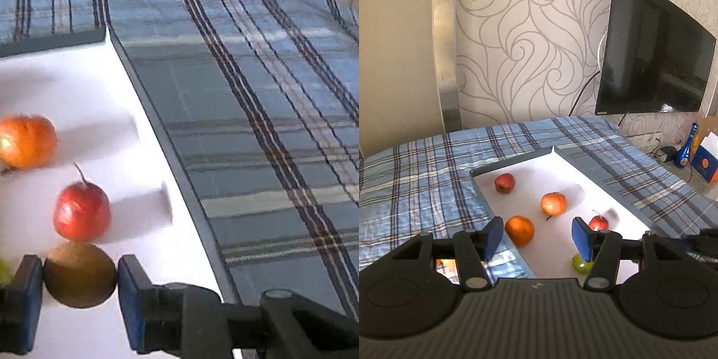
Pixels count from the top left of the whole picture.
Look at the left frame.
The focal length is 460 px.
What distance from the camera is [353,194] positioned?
290mm

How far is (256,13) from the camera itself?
18.92 inches

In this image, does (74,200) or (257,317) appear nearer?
(257,317)

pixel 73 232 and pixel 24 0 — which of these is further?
pixel 24 0

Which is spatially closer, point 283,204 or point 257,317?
point 257,317

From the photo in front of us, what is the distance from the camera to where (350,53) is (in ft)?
1.405

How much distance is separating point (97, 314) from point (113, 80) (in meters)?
0.206

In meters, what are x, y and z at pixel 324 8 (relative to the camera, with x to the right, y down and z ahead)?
(0.187, -0.203, 0.533)

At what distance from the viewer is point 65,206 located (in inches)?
9.29

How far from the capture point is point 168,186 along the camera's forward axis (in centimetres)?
27.0

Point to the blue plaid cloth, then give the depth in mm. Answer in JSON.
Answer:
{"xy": [290, 143], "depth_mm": 329}

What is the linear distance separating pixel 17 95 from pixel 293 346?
1.091 feet

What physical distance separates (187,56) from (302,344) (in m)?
0.369

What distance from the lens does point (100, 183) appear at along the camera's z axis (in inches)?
11.34

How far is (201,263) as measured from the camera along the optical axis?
22.0 centimetres

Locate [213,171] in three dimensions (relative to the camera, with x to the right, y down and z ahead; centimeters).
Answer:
(2.2, -0.5, 30.4)

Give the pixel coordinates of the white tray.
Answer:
(120,80)

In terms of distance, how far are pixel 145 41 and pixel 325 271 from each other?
0.288m

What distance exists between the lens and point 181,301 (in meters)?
0.098
